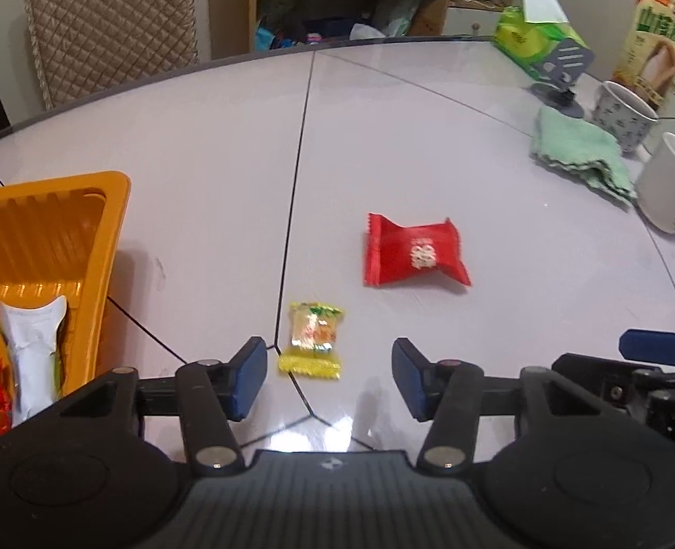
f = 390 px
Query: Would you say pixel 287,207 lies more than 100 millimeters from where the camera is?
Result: Yes.
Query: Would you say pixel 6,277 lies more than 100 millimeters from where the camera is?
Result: Yes.
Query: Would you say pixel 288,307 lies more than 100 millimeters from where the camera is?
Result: Yes.
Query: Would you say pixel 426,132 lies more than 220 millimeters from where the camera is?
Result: Yes.
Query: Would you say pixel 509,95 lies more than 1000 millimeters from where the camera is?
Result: No.
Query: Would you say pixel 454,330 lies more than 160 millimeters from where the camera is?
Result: Yes.
